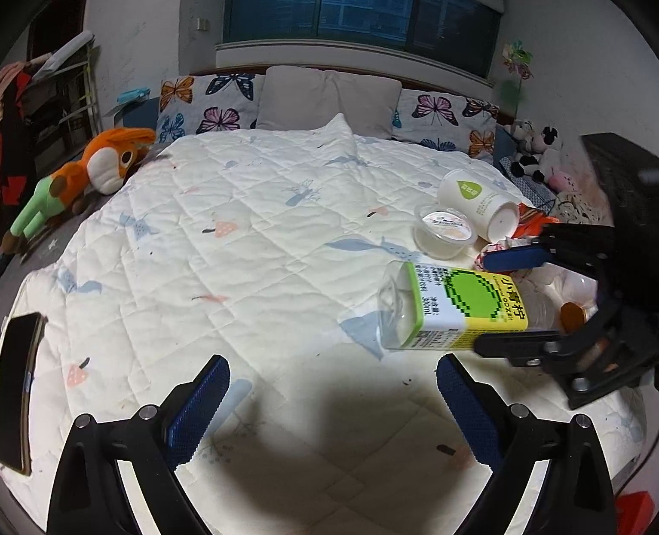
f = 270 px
what's the real distance point 406,451 to point 117,227
Roughly is fine. about 0.37 metres
What is the distance between the camera and point 117,227? Roughly is fine. about 0.25 metres
Can you tell me which is farther away, point 153,461 or point 227,107? point 227,107
Depth estimate for point 406,451, please. Roughly is fine. about 0.13 metres
Camera-to-point 206,489 range? Roughly is fine. about 0.10 metres
What depth would a depth sensor at the camera report for point 130,276? Roughly is fine. about 0.20 metres
